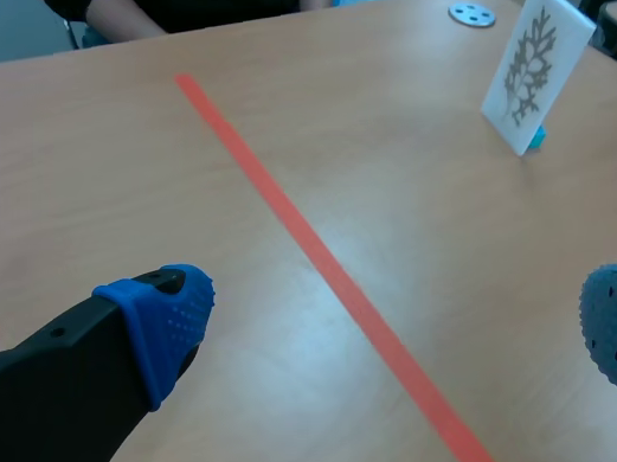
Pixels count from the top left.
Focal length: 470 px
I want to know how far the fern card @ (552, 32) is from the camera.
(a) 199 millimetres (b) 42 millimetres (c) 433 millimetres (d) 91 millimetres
(c) 433 millimetres
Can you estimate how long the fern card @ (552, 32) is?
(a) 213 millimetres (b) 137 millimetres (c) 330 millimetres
(b) 137 millimetres
